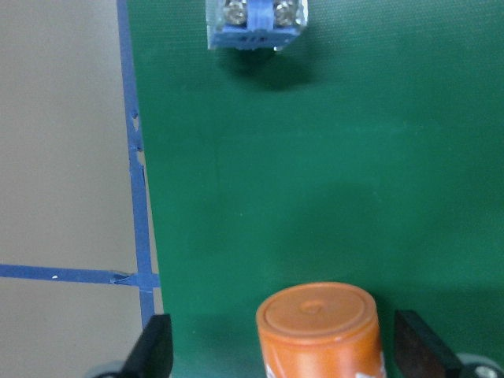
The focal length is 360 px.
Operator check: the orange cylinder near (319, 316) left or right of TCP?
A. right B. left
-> A
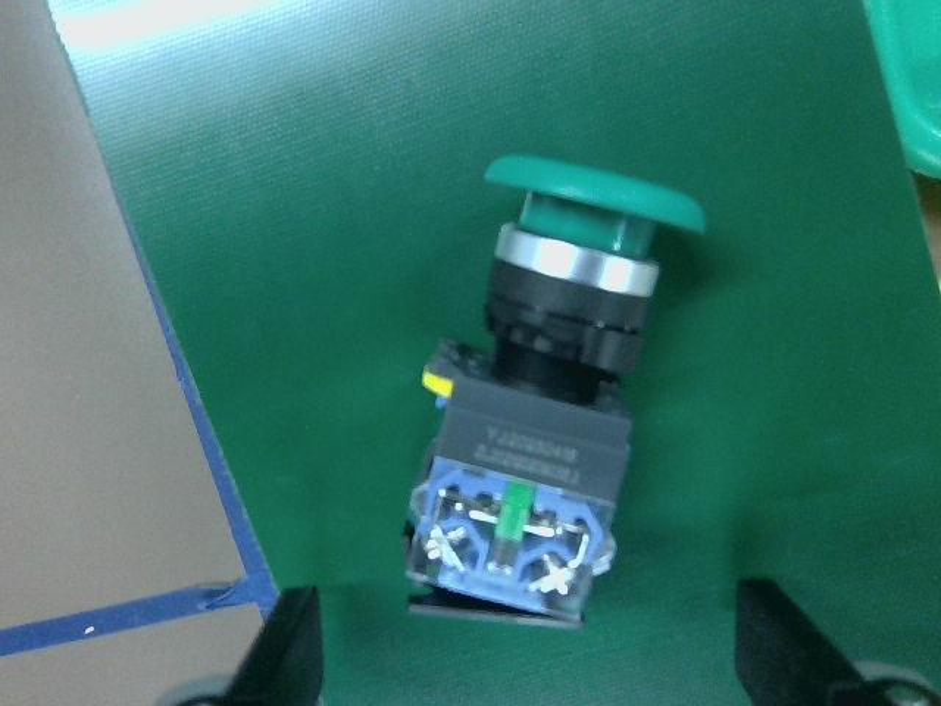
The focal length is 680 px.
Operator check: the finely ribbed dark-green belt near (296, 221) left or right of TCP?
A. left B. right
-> A
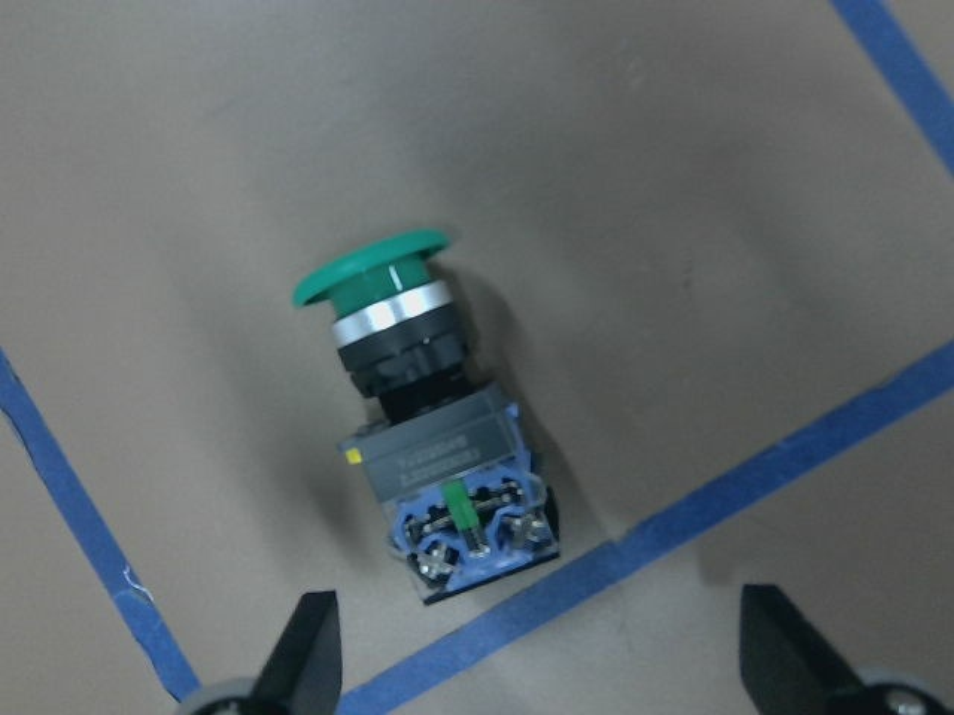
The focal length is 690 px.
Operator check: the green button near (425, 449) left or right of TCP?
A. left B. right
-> A
